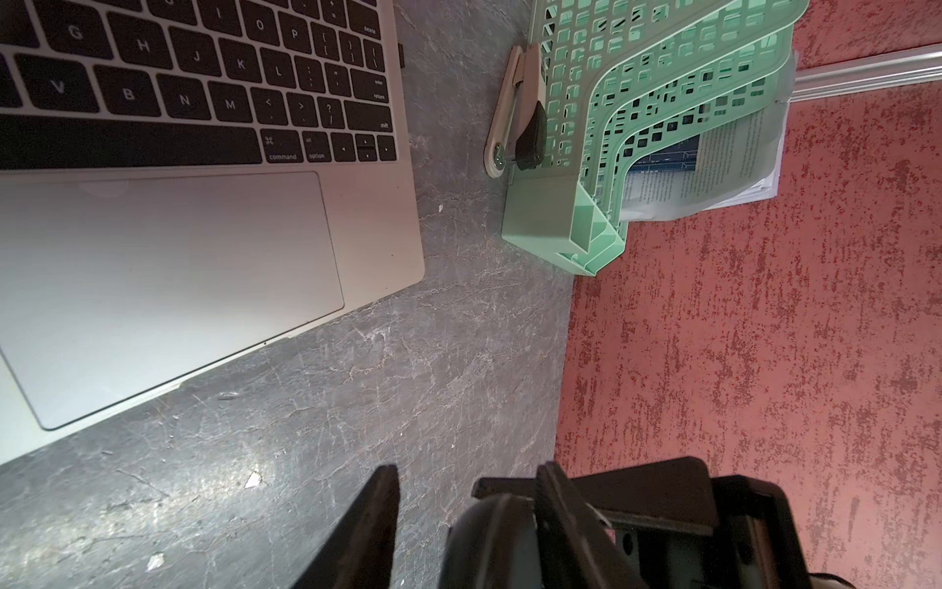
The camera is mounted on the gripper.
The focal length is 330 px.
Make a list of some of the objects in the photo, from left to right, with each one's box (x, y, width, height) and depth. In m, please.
1. silver laptop: [0, 0, 424, 463], 0.156 m
2. stapler: [484, 44, 63, 134], 0.364 m
3. green plastic file organizer: [503, 0, 305, 275], 0.428 m

